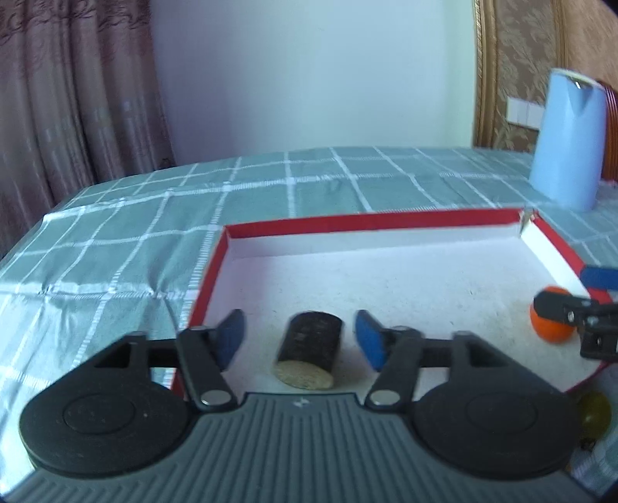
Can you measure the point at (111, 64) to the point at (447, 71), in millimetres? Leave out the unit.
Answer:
1214
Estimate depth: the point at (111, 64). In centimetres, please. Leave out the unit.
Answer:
73
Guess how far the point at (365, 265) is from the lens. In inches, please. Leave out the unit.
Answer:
9
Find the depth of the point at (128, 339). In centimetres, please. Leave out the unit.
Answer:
8
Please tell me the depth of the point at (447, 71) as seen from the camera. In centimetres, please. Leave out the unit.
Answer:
78
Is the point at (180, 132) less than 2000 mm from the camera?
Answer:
yes
